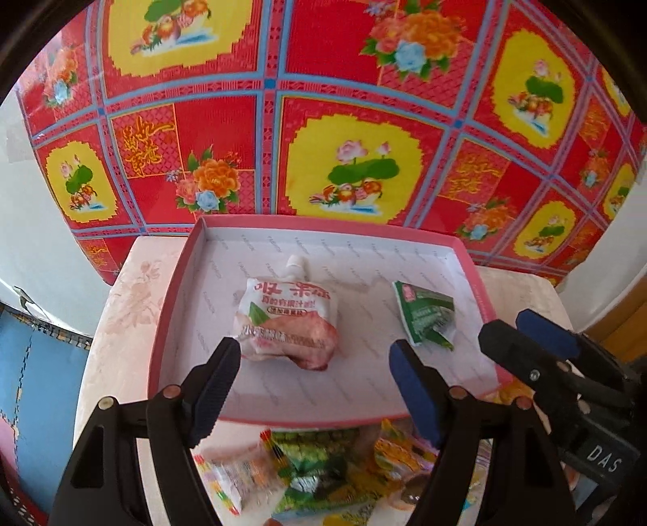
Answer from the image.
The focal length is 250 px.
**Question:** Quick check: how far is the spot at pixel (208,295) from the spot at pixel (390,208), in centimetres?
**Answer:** 18.4 cm

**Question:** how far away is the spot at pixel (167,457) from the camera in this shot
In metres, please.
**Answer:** 0.042 m

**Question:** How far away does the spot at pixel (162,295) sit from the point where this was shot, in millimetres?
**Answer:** 192 mm

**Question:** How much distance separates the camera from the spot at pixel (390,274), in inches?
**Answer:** 9.4 in

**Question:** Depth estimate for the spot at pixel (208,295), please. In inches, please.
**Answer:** 7.8 in

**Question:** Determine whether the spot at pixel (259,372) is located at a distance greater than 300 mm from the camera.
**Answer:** nope

